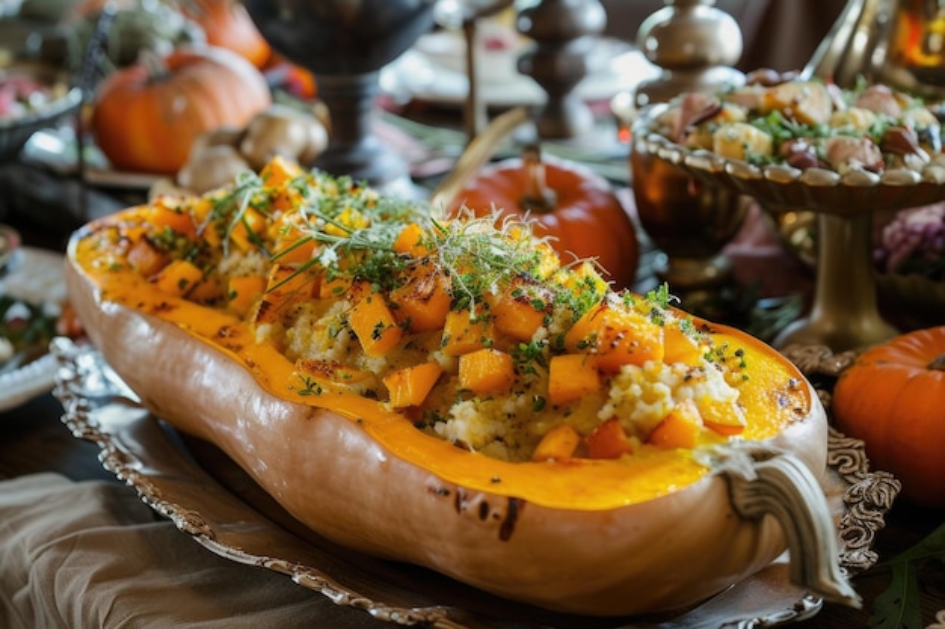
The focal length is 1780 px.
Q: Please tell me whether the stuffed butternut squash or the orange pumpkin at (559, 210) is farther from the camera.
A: the orange pumpkin
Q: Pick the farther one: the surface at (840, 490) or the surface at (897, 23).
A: the surface at (897, 23)
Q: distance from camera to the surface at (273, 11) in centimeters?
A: 96.2 centimeters
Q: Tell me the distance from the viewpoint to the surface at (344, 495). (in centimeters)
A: 59.7 centimeters
